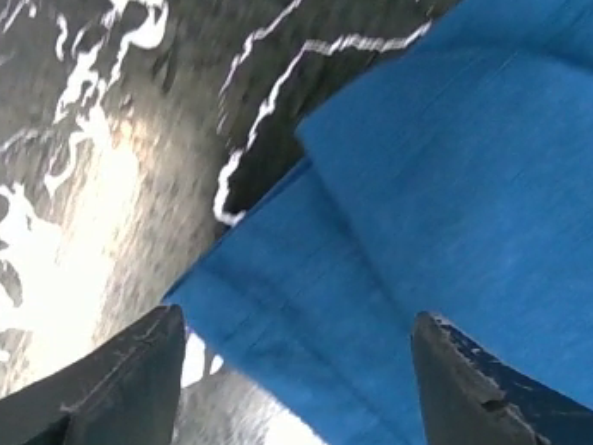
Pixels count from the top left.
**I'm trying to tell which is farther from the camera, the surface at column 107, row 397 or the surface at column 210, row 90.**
the surface at column 210, row 90

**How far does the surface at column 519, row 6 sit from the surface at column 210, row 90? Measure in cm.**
8.2 cm

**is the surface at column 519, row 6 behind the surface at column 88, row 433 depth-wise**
yes

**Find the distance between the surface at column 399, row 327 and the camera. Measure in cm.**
18.5 cm

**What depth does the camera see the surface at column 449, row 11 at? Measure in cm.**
17.2 cm

